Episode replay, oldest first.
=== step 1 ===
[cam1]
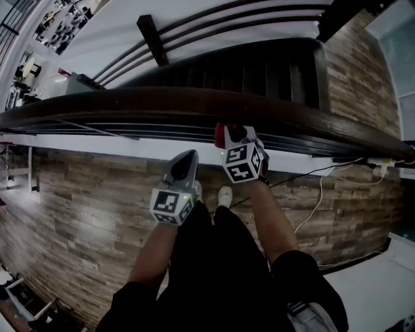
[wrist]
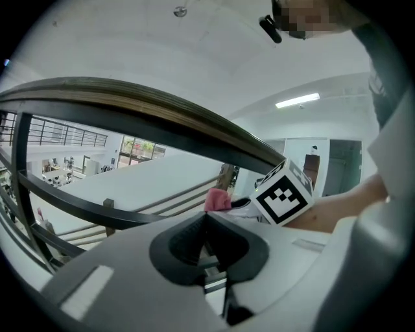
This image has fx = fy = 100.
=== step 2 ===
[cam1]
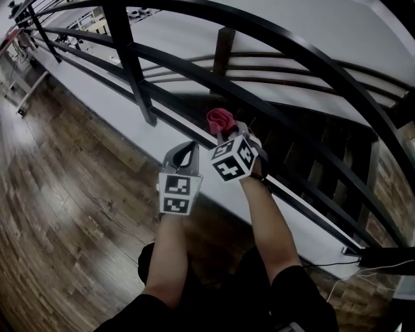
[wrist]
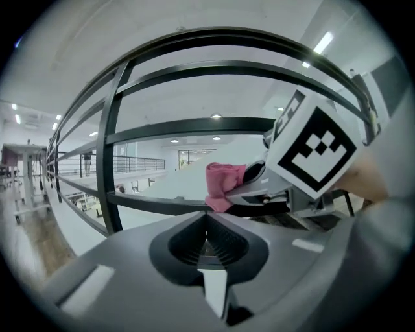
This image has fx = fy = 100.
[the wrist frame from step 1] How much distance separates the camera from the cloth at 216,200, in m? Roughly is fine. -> approximately 0.2 m
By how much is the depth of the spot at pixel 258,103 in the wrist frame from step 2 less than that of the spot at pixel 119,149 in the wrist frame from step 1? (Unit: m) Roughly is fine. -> 2.9 m
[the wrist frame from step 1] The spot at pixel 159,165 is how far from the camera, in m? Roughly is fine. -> approximately 1.4 m
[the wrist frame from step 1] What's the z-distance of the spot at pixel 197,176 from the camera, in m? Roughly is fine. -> approximately 1.6 m
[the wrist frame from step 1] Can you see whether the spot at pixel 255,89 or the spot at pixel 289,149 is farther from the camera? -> the spot at pixel 289,149
